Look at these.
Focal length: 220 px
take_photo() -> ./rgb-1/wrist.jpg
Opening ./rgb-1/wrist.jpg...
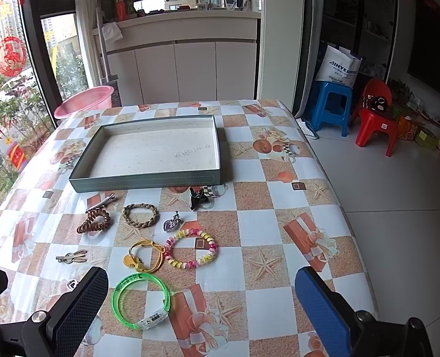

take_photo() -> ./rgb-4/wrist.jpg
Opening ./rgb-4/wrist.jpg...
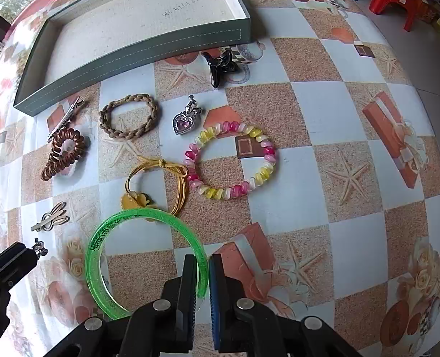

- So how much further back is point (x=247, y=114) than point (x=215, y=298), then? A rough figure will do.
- The distance from the camera to point (x=247, y=114) exceeds that to point (x=215, y=298) by 0.11 meters.
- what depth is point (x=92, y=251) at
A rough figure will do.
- Point (x=92, y=251) appears at a camera distance of 0.12 meters.
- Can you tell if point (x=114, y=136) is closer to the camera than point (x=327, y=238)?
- Nope.
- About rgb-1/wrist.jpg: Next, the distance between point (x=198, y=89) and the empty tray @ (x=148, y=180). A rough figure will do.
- The distance separating point (x=198, y=89) and the empty tray @ (x=148, y=180) is roughly 1.41 meters.
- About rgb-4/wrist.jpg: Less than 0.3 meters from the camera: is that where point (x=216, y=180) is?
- Yep.
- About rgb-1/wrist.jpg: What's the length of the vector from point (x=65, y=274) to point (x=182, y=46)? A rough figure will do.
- A straight line from point (x=65, y=274) to point (x=182, y=46) would be 1.54 meters long.
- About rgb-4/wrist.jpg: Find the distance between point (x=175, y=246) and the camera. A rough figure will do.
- The photo places point (x=175, y=246) at a depth of 0.17 meters.
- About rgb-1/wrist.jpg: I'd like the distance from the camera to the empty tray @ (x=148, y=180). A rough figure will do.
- The empty tray @ (x=148, y=180) has a depth from the camera of 0.37 meters.
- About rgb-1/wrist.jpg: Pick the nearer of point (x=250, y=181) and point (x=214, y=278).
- Of the two, point (x=250, y=181) and point (x=214, y=278), the one nearest the camera is point (x=214, y=278).
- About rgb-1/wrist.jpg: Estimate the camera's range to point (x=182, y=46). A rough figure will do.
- Point (x=182, y=46) has a depth from the camera of 1.35 meters.
